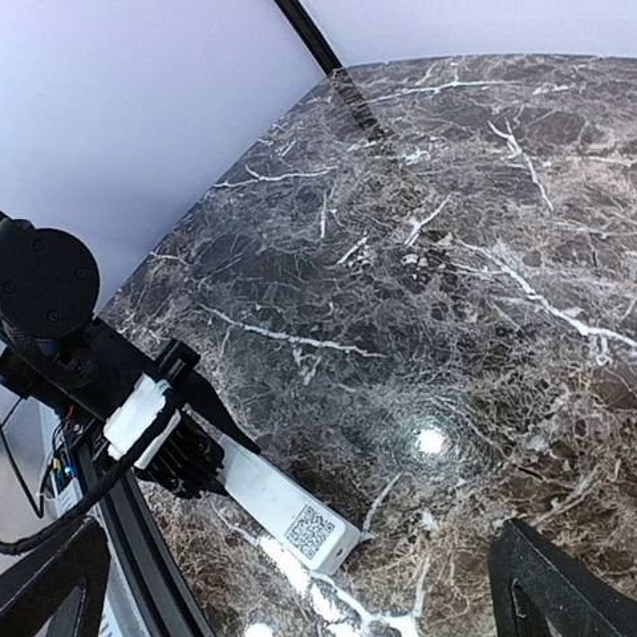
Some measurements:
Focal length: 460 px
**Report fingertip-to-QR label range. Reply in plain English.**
That's about 17.8 centimeters.

